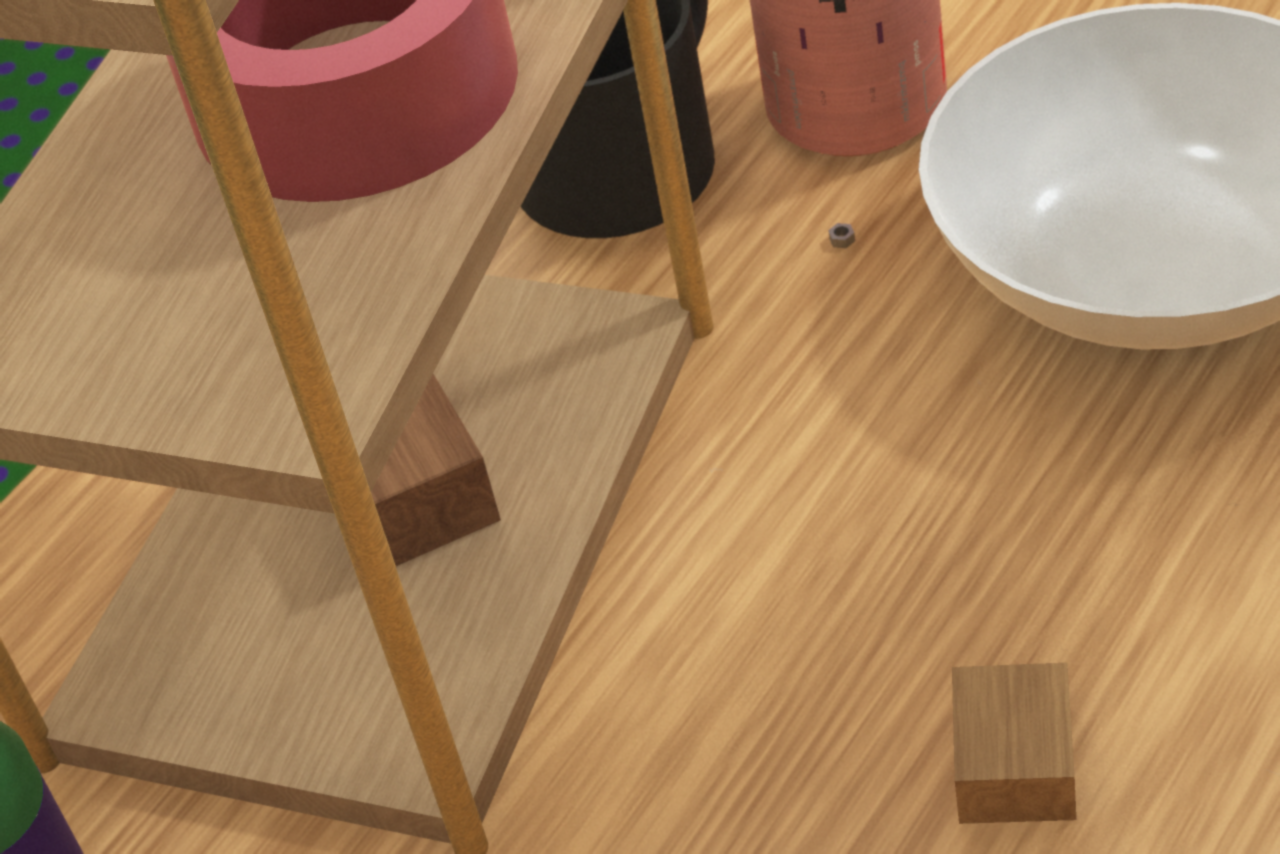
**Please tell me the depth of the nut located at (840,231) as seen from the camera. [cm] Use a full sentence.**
The z-distance from the camera to the nut located at (840,231) is 105.4 centimetres.

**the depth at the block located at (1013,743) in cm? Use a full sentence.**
Measured from the camera, the block located at (1013,743) is 83.9 centimetres away.

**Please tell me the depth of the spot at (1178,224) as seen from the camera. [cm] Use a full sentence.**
The image puts the spot at (1178,224) at a depth of 102.5 centimetres.

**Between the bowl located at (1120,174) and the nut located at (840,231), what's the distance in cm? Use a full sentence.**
A straight line from the bowl located at (1120,174) to the nut located at (840,231) would be 11.7 centimetres long.

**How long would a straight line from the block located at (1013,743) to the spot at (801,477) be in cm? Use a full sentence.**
The distance separating the block located at (1013,743) and the spot at (801,477) is roughly 16.5 centimetres.

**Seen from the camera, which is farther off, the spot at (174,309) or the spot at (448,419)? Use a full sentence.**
Comparing how far the spot at (174,309) and the spot at (448,419) are from the camera, the farther is the spot at (448,419).

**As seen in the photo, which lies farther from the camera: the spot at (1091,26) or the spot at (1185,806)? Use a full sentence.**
In this photo, of the spot at (1091,26) and the spot at (1185,806), the more distant one is the spot at (1091,26).

